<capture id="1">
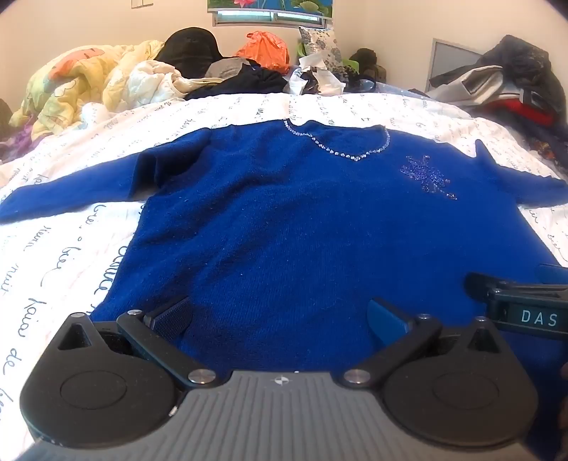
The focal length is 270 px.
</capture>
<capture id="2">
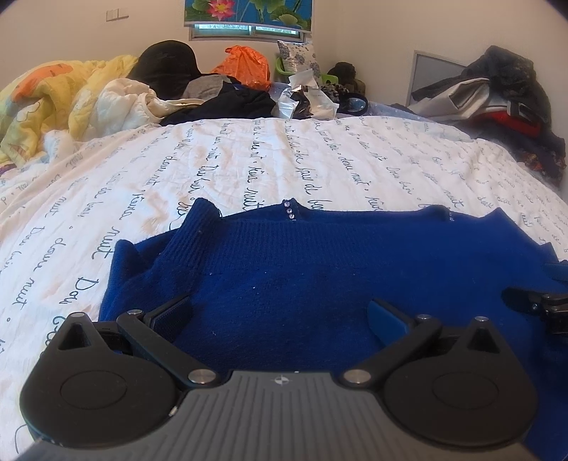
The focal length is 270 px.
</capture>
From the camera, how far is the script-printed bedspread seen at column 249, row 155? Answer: About 0.36 m.
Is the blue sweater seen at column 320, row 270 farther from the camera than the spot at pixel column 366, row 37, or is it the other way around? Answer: The spot at pixel column 366, row 37 is more distant.
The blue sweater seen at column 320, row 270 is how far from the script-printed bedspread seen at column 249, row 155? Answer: It comes to 0.25 m.
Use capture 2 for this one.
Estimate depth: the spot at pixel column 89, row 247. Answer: Depth: 0.19 m.
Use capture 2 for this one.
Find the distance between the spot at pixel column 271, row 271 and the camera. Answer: Depth: 0.17 m.
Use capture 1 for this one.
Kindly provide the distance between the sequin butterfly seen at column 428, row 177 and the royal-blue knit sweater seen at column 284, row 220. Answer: My estimate is 0.19 m.
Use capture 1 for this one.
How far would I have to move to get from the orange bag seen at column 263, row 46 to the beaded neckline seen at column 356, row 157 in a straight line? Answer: 1.36 m or so.
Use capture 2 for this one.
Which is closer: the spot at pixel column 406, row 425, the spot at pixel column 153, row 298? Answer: The spot at pixel column 406, row 425, it seems.
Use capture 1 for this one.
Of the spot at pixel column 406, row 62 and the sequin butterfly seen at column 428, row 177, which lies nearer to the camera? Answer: It's the sequin butterfly seen at column 428, row 177.
